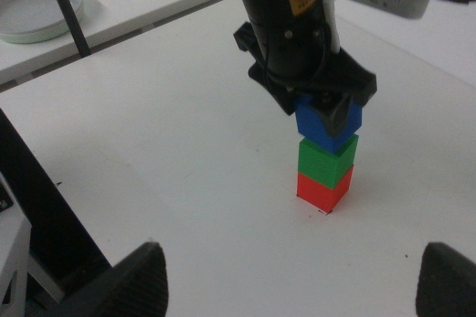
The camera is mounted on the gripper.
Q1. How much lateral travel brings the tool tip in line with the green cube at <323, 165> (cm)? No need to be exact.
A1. 5 centimetres to the right

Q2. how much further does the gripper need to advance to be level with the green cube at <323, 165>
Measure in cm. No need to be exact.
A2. 33 centimetres

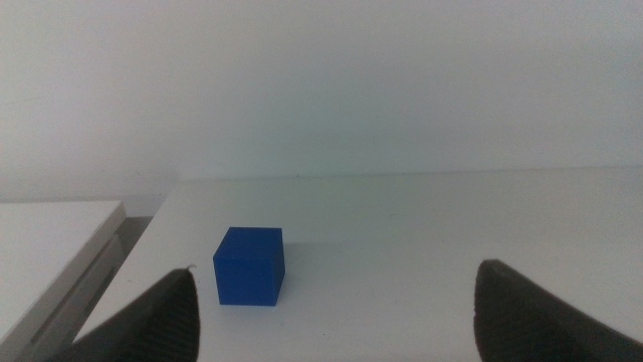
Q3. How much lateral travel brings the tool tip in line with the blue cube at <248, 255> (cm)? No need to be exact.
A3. 7 centimetres to the left

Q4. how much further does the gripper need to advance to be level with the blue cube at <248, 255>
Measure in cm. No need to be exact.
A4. 23 centimetres

